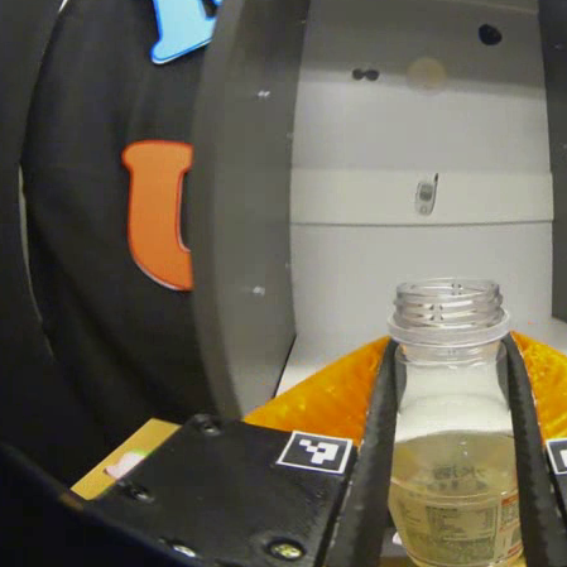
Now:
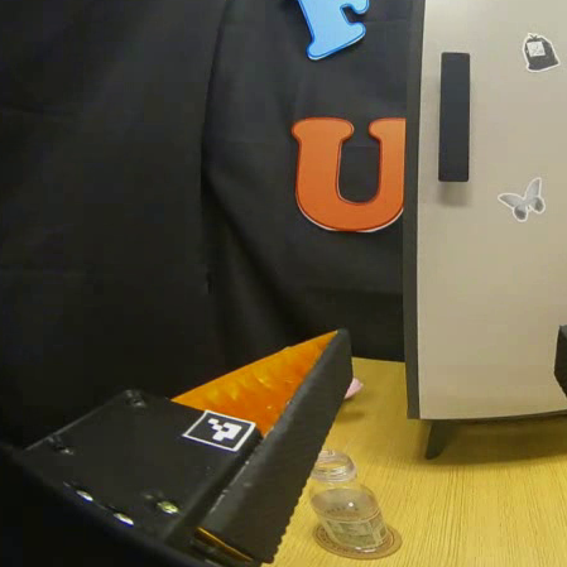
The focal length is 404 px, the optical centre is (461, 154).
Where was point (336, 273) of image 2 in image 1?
[185, 342]
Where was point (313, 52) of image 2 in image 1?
[158, 54]
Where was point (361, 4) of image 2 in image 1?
out of view
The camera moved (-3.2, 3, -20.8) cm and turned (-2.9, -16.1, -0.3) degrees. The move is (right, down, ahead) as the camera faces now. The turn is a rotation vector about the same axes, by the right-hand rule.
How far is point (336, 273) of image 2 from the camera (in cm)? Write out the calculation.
Match in image 1: (185, 342)
Lens distortion: too large to triangulate
Depth ≈ 82.6 cm
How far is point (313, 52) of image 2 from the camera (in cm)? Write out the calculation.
Match in image 1: (158, 54)
Lens distortion: too large to triangulate
Depth ≈ 91.8 cm
